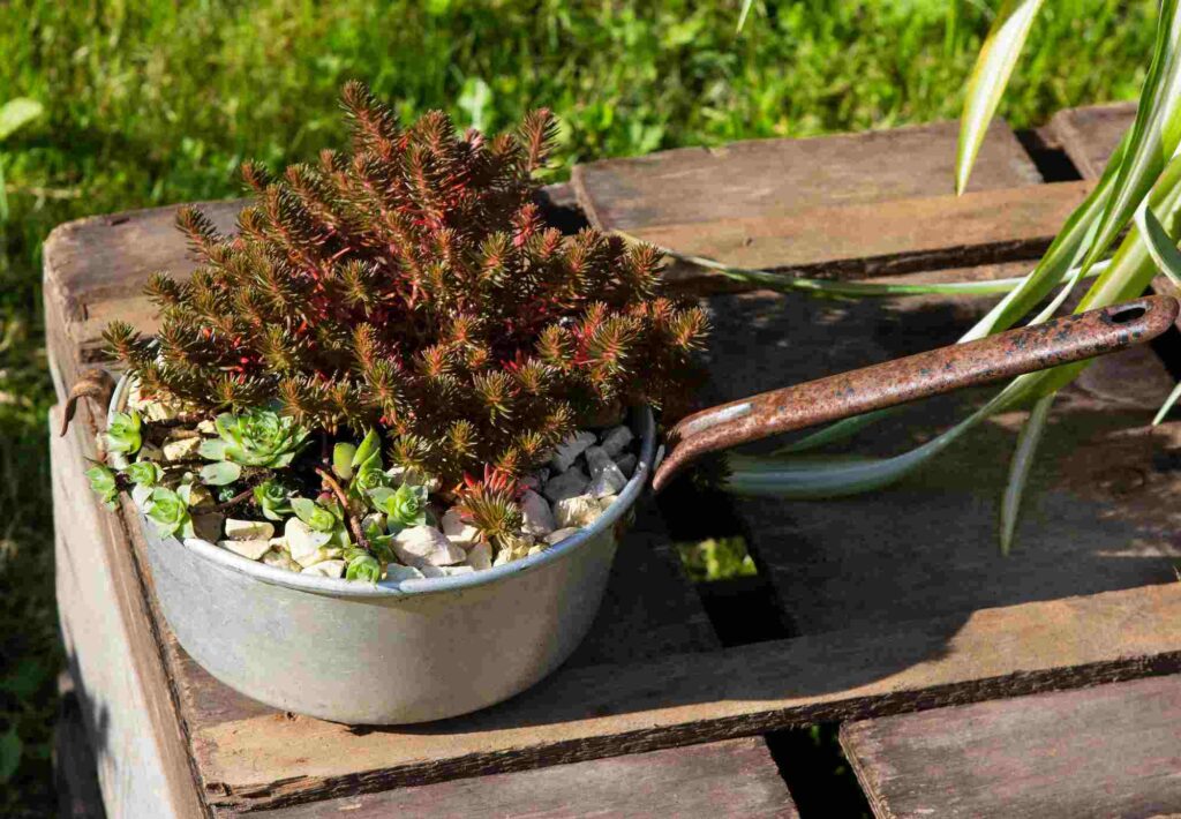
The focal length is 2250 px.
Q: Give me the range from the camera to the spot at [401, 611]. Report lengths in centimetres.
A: 78 cm
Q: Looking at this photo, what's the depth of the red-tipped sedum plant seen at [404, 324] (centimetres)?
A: 83 cm
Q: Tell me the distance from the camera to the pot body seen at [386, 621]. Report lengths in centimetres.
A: 78 cm
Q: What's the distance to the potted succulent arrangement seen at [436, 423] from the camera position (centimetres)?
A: 79 cm
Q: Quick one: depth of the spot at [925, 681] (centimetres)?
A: 86 cm
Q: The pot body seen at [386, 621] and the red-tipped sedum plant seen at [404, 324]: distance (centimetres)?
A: 12 cm
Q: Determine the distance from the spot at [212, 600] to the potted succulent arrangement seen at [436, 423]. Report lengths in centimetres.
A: 10 cm
